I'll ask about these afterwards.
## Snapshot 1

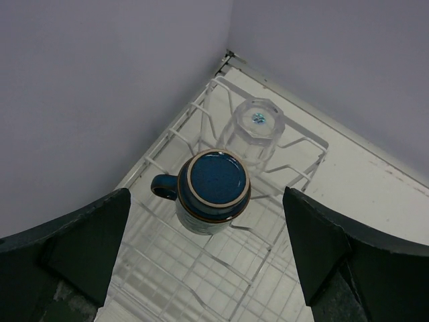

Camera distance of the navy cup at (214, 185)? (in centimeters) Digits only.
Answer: 20.4
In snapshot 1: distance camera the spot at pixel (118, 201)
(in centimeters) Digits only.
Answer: 14.9
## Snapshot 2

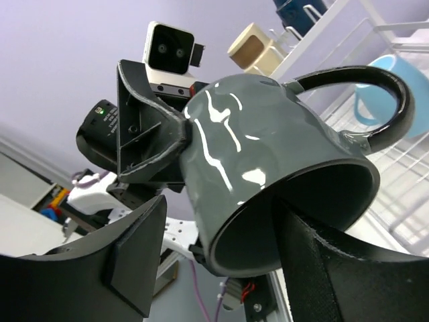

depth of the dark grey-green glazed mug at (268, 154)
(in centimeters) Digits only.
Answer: 10.2
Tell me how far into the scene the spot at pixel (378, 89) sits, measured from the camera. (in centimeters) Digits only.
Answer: 34.0
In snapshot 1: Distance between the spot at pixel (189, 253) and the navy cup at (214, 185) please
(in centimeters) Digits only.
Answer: 30.8
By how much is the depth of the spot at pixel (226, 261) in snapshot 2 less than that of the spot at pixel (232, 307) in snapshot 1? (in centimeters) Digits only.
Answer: 31.4
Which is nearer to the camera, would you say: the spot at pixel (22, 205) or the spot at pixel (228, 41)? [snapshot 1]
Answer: spot at pixel (22, 205)
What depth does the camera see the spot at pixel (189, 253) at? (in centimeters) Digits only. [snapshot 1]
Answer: 47.0
